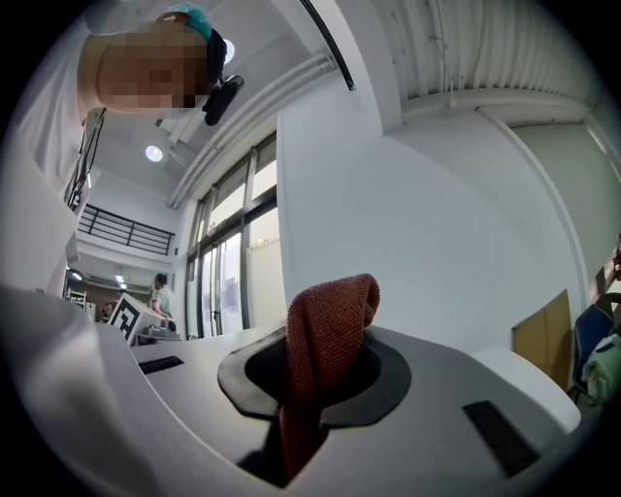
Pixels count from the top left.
what depth is the cloth near column 325, row 334 at
In meters, please. Just the number.
=> 0.06
Work out which of point column 207, row 314 and point column 205, row 195 is closer to the camera.
=> point column 207, row 314
Tell me the distance from the viewpoint to point column 213, row 231. In meters, please. Just the number.
=> 2.45
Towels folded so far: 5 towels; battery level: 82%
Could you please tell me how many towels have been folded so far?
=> 5 towels
Please tell me whether point column 274, row 153 or point column 294, row 216 is farther from the camera.
=> point column 274, row 153
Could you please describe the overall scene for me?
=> This is a wide fisheye view of a bright indoor space with white walls, tall windows and a high ceiling with exposed pipes. A reddish-brown cloth hangs over itself in the foreground near a dark gripper-like part, and a person wearing headgear leans in at the upper left. Another person can be seen in the background, near a panel with a black-and-white marker.
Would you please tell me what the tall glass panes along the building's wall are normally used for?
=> Letting in daylight
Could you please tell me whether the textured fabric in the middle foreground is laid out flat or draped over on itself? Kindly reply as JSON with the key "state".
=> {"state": "draped over on itself"}
